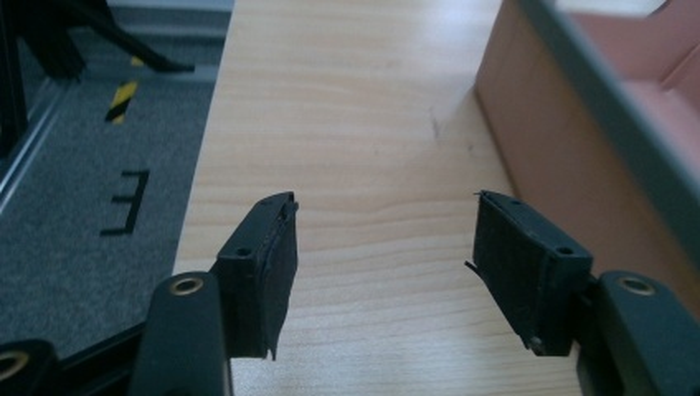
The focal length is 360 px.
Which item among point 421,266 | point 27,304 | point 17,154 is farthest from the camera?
point 17,154

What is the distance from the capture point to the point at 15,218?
80.9 centimetres

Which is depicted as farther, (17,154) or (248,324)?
(17,154)

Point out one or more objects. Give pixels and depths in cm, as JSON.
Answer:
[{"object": "bin wall", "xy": [560, 155], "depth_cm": 17.6}]

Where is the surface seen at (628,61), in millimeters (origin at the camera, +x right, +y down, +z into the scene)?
(226, -111, 289)

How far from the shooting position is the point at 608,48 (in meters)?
0.279

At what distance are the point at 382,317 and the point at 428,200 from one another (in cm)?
7.7

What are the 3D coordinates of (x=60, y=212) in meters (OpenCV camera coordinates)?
(-0.675, 0.032, 0.827)

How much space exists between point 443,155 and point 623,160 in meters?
0.116

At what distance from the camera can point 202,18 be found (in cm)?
119.6

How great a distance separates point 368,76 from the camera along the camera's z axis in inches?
11.18

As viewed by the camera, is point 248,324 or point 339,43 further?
point 339,43

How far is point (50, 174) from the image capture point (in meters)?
0.888

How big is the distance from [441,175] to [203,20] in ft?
4.149

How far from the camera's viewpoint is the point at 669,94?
293 millimetres

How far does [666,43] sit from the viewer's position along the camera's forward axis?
10.89 inches

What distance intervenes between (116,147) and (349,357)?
103.5cm

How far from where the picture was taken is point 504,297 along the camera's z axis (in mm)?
88
